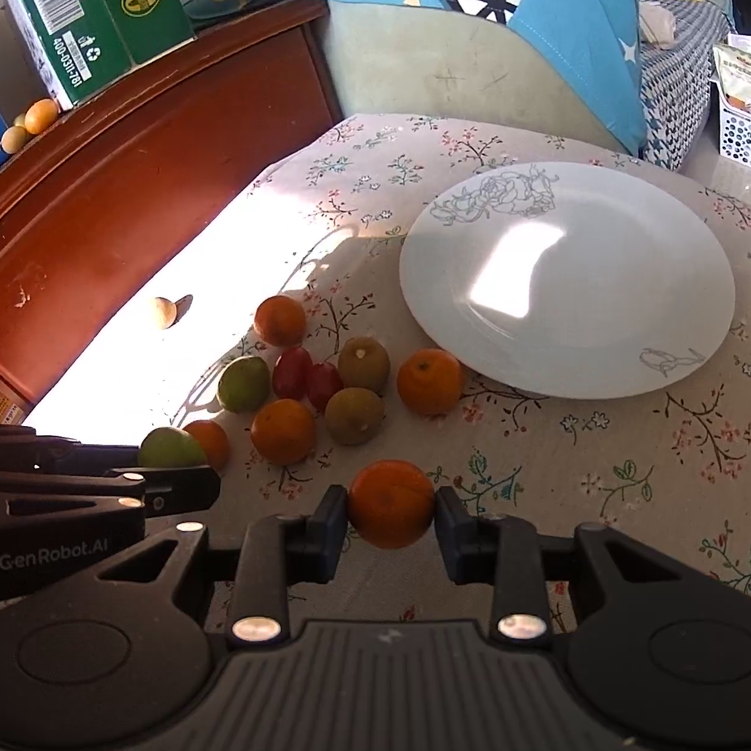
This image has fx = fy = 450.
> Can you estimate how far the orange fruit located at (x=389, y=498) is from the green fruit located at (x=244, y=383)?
0.141 metres
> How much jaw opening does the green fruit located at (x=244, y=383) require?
0.029 metres
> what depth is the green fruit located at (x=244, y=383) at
0.240 metres
